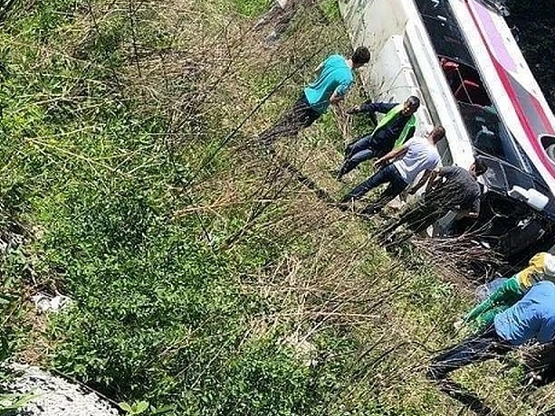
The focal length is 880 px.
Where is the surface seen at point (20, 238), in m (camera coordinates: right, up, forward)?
(-1.39, -0.16, 4.76)

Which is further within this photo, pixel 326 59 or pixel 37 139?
pixel 326 59

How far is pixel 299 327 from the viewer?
5263 mm

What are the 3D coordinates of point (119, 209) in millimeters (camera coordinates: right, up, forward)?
(-884, -7, 4921)

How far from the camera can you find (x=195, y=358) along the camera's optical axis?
4454mm

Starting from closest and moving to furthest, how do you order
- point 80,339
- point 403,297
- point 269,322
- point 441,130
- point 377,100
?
point 80,339, point 269,322, point 403,297, point 441,130, point 377,100

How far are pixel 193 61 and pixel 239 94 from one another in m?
0.59

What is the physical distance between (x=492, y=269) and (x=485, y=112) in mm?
1816

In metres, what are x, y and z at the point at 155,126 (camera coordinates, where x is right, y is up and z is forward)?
(-0.86, 0.57, 6.17)

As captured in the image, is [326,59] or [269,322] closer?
[269,322]

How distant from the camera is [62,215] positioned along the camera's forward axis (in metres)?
4.80

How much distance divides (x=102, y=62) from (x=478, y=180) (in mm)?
3876

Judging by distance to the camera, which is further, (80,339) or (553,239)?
(553,239)

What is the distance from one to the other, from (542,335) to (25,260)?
4.21 m

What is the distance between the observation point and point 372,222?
25.6 ft

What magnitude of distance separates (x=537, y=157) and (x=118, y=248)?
572cm

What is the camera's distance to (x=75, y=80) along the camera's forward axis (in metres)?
6.02

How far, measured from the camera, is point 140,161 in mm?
5593

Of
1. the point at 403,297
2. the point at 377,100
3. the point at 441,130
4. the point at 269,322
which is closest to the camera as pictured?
the point at 269,322

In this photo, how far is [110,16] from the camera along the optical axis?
663cm

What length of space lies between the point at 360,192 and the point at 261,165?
1.97 metres

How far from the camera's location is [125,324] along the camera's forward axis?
14.6 ft

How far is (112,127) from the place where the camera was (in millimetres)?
5785
